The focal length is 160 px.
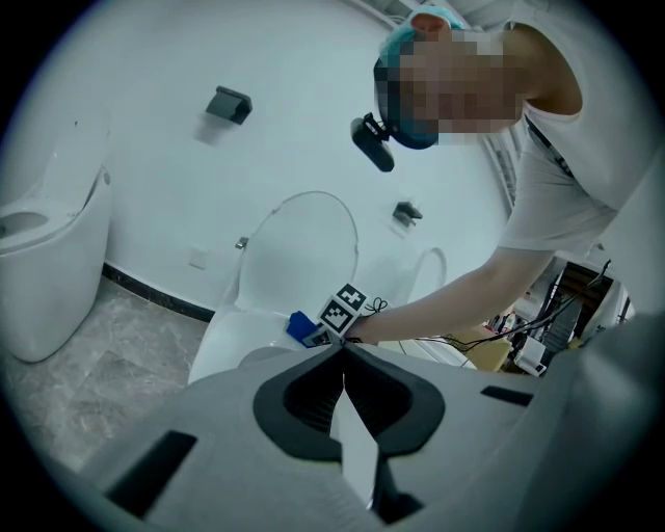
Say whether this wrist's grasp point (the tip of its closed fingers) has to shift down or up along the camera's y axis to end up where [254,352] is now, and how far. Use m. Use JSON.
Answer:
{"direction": "down", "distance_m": 0.145}

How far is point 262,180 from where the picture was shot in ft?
2.036

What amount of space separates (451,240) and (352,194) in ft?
3.489

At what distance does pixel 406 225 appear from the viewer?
39.36 inches

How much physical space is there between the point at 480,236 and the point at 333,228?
197.6 cm

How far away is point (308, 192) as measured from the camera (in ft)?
1.502

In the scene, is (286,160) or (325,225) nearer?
(325,225)

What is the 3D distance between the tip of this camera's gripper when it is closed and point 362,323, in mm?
201

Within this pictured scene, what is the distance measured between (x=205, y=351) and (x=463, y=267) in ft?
6.773

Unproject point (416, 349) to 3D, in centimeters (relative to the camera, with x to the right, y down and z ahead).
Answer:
(39.6, 42.1, 68.7)

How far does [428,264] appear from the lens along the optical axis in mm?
950

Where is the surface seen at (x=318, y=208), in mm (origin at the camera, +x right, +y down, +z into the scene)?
(-59, -182, 476)

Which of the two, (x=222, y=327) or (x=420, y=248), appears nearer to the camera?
(x=222, y=327)

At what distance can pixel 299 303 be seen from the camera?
481 mm

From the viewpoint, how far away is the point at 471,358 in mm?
867

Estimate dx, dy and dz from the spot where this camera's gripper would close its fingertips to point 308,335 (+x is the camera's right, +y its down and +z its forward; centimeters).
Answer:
(-8.0, 11.9, 25.8)

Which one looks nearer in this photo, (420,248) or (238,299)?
(238,299)

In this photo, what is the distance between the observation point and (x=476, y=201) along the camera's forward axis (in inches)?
49.42

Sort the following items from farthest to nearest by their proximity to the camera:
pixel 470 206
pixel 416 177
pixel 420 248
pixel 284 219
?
pixel 470 206, pixel 420 248, pixel 416 177, pixel 284 219

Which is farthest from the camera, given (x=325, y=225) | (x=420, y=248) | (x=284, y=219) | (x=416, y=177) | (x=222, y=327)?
(x=420, y=248)

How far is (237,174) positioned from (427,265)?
1.171 metres

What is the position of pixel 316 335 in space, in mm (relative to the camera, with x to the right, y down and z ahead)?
(-47, 157, 336)

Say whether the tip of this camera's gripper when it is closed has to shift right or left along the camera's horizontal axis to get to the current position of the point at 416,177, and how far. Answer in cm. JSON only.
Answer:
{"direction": "right", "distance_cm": 52.4}

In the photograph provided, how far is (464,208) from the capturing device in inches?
47.40

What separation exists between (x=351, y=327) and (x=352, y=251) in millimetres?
291

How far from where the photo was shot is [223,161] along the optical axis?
53.1 centimetres

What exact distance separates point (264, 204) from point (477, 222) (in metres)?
2.011
